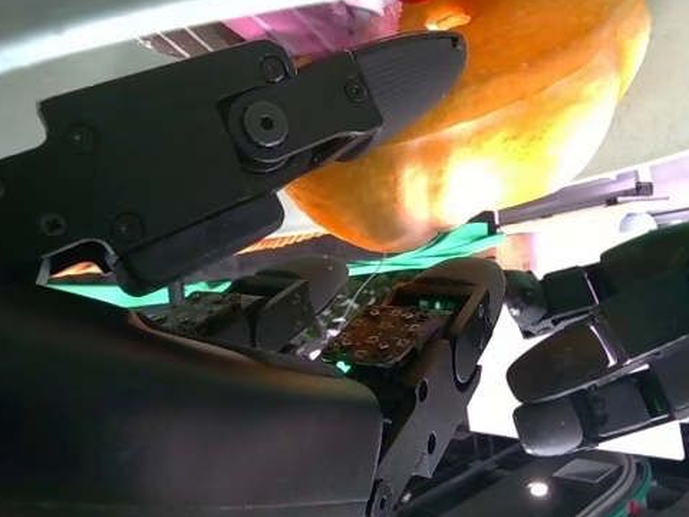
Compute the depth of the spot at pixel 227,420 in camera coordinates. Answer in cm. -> 6.2
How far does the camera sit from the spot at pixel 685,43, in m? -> 0.141
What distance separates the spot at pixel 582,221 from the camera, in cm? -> 198.8
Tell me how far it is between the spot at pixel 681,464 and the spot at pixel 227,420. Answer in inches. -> 204.1
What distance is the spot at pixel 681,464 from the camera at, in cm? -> 421.8
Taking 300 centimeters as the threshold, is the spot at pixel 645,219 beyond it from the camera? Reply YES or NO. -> NO
